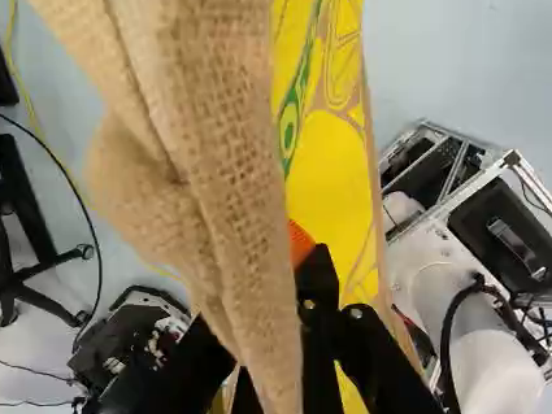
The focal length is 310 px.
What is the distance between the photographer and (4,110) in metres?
1.160

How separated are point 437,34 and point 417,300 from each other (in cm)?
72.0

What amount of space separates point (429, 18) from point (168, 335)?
4.832ft

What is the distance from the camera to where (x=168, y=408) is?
3.83 inches

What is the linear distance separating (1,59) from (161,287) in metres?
1.050

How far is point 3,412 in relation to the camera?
72.15 inches

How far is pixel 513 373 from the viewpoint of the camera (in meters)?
0.410

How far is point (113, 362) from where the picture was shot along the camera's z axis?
1310 mm

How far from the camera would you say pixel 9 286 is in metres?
1.245

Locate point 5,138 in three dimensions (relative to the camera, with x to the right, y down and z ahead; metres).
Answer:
(-1.029, -0.264, 1.181)

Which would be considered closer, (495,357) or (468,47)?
(495,357)

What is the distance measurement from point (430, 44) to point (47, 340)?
79.69 inches

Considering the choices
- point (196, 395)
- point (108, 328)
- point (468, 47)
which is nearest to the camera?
point (196, 395)

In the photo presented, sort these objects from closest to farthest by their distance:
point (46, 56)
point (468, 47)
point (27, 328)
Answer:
point (468, 47) < point (46, 56) < point (27, 328)

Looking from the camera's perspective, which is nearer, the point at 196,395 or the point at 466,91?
the point at 196,395

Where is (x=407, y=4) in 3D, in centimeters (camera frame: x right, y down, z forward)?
(36.4, -56.2, 79.8)

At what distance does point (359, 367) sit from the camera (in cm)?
12.7

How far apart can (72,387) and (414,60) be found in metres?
2.127

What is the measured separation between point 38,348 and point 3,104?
1.174m

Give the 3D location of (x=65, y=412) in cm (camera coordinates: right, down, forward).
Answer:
(-112.0, 109.0, 175.3)

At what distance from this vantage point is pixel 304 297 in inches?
5.36

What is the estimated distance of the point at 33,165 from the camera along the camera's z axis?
1.232m

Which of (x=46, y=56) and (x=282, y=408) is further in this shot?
(x=46, y=56)
